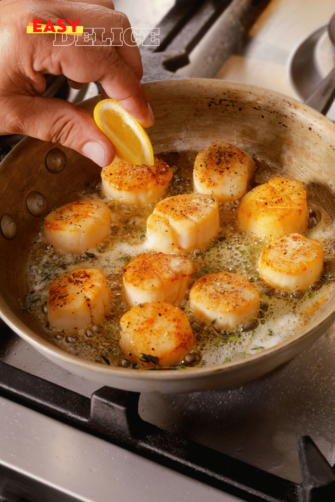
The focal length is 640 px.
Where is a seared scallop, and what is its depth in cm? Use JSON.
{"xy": [155, 334], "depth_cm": 34.0}
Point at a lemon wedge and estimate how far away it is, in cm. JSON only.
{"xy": [123, 133], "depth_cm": 40.2}
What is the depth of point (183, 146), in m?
0.469
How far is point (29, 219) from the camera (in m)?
0.413
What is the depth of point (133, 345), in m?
0.340
